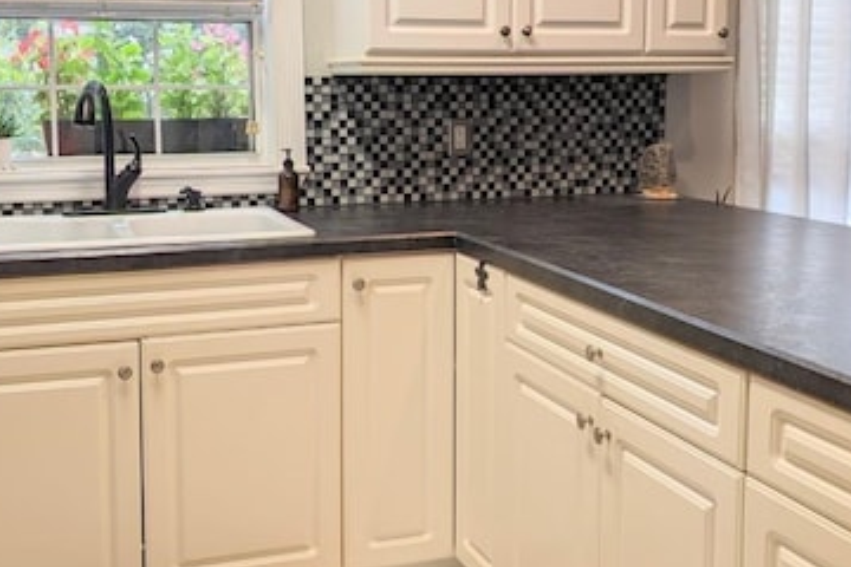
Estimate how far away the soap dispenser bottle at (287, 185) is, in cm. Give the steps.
Opposite edges: (290, 149), (286, 213)
Real size ≈ 18.0 cm
Apparent size = √((290 - 286)² + (213 - 149)²) = 64 px
Focal length ≈ 1060 px
Depth = focal length × real size / apparent size = 1060 × 18.0 / 64 = 298.1 cm
